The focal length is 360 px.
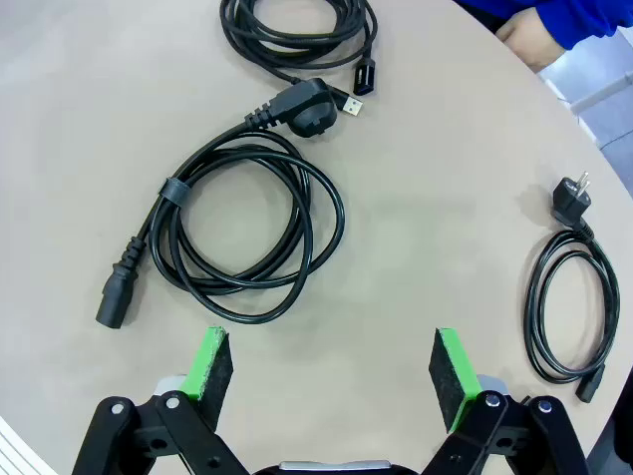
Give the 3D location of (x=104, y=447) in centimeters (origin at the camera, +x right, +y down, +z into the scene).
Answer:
(-5.4, 5.3, 6.9)

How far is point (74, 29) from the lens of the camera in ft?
0.810

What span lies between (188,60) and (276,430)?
297mm

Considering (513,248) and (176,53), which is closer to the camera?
(176,53)

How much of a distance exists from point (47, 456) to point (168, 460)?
0.381 feet

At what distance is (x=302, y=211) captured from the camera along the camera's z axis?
0.243 m

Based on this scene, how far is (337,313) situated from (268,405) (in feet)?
0.273

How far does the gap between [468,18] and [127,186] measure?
373 millimetres

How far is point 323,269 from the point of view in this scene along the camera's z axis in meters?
0.256

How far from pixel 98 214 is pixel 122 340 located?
0.309ft

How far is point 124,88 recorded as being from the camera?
249 mm

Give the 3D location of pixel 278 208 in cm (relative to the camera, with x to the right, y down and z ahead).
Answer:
(-2.7, -2.1, 25.7)

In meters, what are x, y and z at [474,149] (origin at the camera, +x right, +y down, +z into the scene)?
(0.140, -0.079, 0.292)

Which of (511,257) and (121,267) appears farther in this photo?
(511,257)

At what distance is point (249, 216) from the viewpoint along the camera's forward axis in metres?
0.252

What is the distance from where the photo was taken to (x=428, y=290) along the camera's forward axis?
267 millimetres

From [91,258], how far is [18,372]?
12.2 cm

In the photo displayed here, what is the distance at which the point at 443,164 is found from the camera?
28.4 cm

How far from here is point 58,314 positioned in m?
0.218

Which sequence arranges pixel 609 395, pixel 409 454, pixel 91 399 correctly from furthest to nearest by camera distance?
pixel 609 395, pixel 409 454, pixel 91 399

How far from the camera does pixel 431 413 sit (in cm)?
25.4

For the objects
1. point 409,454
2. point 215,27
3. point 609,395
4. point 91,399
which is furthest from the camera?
point 609,395

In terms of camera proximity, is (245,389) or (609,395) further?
(609,395)
